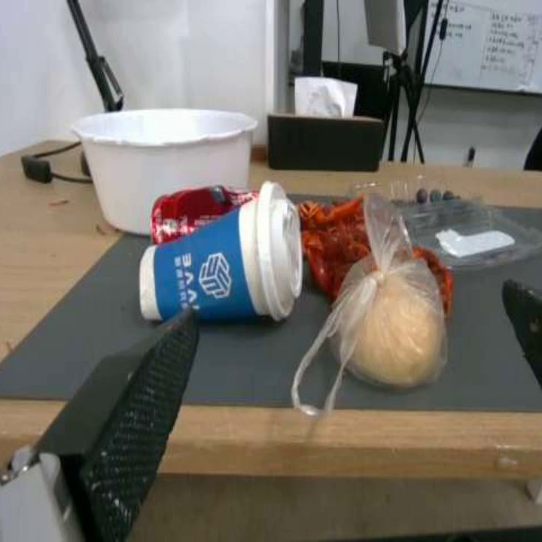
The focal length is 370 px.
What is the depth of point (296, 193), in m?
0.613
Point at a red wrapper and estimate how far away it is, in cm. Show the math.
Pixel: (181, 213)
Opposite edges: (151, 223), (248, 191)
Apparent size = sqrt((248 - 151)^2 + (223 - 191)^2) = 102 px
True size: about 9.7 cm
Distance = focal length * true size / apparent size = 370 * 9.7 / 102 = 35.2 cm
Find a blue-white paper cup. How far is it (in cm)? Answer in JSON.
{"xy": [235, 269], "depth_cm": 28.5}
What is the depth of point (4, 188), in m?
0.545
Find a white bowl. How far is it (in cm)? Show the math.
Pixel: (148, 153)
Opposite edges: (91, 174), (248, 167)
Apparent size = sqrt((248 - 91)^2 + (174 - 167)^2) = 157 px
True size: about 18.2 cm
Distance = focal length * true size / apparent size = 370 * 18.2 / 157 = 42.9 cm
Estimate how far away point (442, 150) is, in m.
2.816
